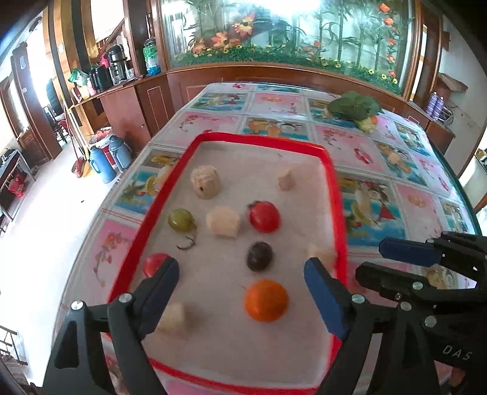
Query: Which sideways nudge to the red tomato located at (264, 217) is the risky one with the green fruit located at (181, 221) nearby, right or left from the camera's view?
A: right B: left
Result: B: left
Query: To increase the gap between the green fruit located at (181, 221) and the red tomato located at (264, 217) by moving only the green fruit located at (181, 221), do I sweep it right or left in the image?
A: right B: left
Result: B: left
